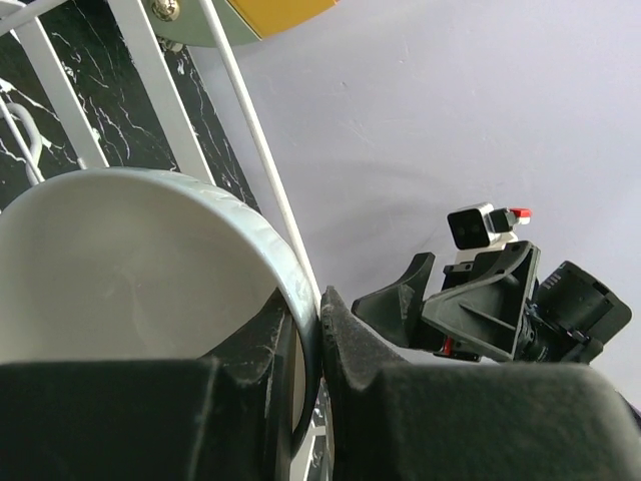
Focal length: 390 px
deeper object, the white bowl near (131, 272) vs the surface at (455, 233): the surface at (455, 233)
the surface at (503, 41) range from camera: 0.456 meters
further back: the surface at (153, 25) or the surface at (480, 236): the surface at (480, 236)
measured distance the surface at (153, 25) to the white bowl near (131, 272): 0.286 meters
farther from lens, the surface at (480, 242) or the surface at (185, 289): the surface at (480, 242)
